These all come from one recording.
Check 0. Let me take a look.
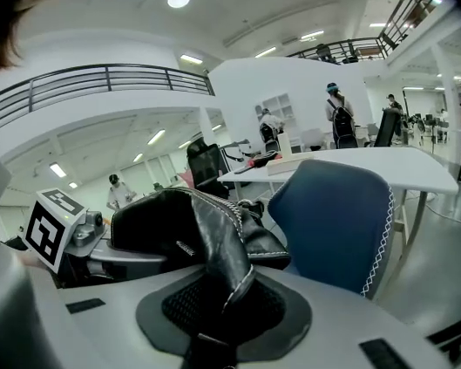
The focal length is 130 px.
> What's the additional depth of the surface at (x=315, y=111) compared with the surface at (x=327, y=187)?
about 2.21m
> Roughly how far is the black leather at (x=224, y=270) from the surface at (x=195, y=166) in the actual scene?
about 1.55m
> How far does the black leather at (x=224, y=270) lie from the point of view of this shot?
about 0.08m
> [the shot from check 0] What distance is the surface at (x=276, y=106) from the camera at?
about 2.89m
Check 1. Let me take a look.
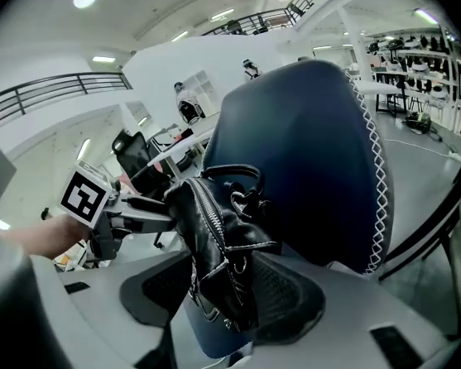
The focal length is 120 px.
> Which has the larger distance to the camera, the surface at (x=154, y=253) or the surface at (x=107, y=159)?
the surface at (x=107, y=159)
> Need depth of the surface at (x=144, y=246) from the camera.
about 1.26m
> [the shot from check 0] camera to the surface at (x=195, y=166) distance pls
about 1.55m
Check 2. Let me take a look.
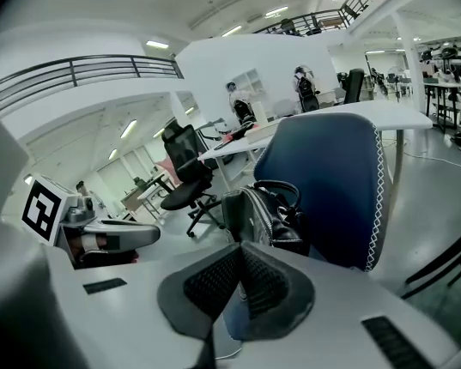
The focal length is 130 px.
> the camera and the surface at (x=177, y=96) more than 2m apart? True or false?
true
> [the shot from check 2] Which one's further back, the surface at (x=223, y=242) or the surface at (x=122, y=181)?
the surface at (x=122, y=181)
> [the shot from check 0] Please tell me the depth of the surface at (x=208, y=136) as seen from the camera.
about 3.34m
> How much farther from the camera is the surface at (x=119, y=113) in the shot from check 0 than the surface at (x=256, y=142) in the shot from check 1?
1.55m
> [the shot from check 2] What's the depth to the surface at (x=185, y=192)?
about 1.17m
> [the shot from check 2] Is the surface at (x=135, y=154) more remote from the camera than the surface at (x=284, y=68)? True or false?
true
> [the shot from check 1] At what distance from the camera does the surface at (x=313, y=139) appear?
about 0.14m
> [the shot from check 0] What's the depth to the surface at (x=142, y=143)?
about 3.82m
